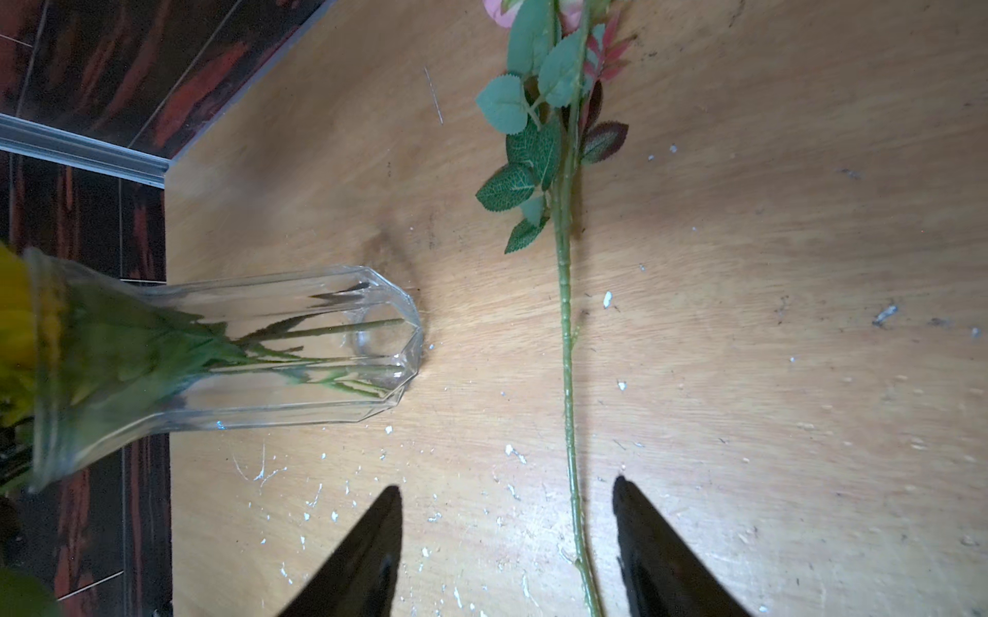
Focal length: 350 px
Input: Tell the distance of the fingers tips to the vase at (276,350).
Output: 164 millimeters
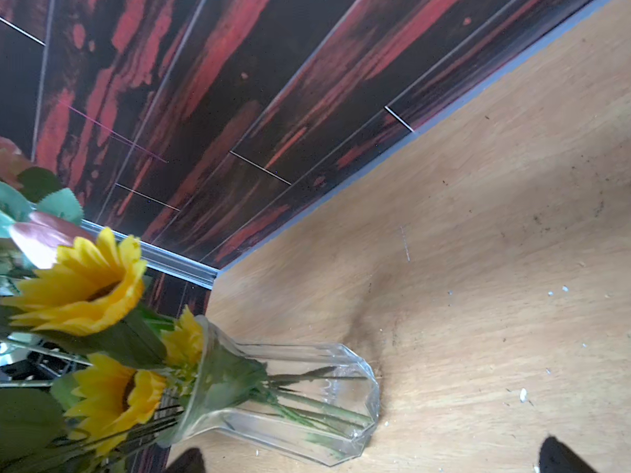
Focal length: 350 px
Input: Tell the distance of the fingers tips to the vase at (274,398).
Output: 220 millimeters
